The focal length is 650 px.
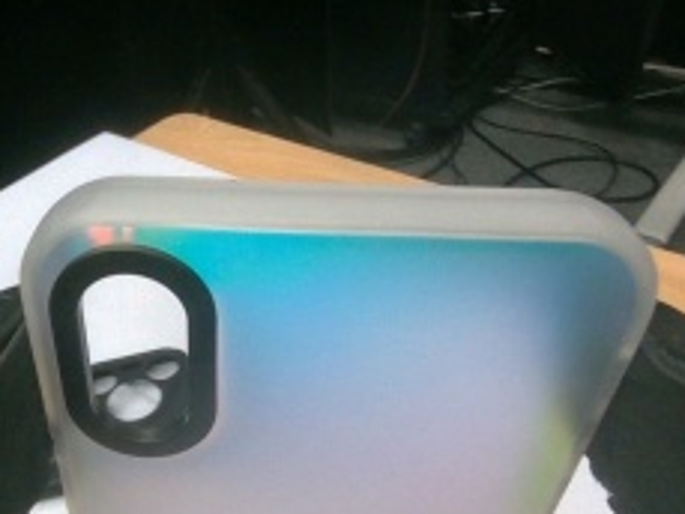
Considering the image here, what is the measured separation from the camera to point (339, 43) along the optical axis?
162.1 centimetres

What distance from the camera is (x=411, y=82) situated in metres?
1.597

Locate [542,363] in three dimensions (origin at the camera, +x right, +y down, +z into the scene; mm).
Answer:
(21, 12, 73)

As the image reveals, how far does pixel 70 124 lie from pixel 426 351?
4.590 ft

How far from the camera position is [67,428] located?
7.1 cm

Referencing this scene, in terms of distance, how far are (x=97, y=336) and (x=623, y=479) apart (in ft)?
1.160

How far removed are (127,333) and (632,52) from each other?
5.002 feet

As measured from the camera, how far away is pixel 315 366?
7.0cm

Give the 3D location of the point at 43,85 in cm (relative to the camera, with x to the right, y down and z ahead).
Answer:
(-58.7, -33.9, 121.8)

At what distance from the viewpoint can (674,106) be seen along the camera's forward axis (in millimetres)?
1926

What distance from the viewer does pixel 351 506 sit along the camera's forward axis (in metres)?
0.081

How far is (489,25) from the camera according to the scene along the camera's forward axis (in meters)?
1.818

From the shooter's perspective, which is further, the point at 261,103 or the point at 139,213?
the point at 261,103

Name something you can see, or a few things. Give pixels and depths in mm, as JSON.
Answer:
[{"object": "translucent case", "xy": [333, 449], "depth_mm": 76}]

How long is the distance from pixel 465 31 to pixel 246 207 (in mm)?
1787

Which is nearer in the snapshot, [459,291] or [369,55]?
[459,291]

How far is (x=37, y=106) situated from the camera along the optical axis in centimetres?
121.8

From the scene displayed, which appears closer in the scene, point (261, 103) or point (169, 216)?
point (169, 216)
